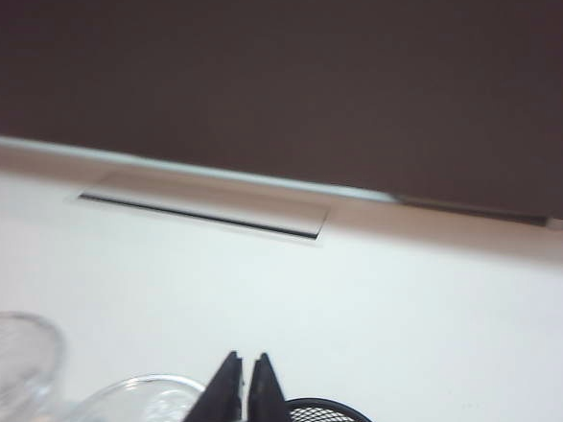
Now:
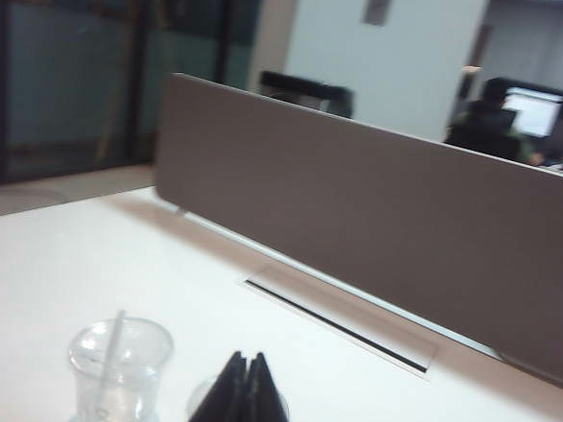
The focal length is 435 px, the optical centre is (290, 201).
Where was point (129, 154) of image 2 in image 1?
out of view
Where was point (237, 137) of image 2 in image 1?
[13, 10]
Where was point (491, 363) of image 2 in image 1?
[389, 208]
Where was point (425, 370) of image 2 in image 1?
[316, 236]
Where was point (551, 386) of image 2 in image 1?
[455, 215]
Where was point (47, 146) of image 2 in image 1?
out of view
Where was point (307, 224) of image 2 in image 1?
[144, 107]
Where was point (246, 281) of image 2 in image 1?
[80, 196]
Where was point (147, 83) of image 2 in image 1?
out of view
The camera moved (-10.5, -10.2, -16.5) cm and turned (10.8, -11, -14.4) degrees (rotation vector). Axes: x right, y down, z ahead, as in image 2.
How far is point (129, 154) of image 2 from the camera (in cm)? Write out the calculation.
In image 1: out of view, so can't triangulate
Depth by eye ≈ 365.8 cm
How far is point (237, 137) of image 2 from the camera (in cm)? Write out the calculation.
In image 1: (13, 10)
Lens distortion: small
Corrected for the turn = (13, 10) rotated by (-10.8, 11, 14.4) degrees = (169, 69)
Parallax in x = 169 - 237 = -68 px
Pixels from centre = 169 - 290 = -121 px
Depth = (focal length · move right - pixels from centre · move ahead) / parallax = (435 · (-10.5) - (-121) · (-16.5)) / (-68) = (-4567.5 - 1996.5) / (-68) = -6564 / (-68) = 96.5 cm
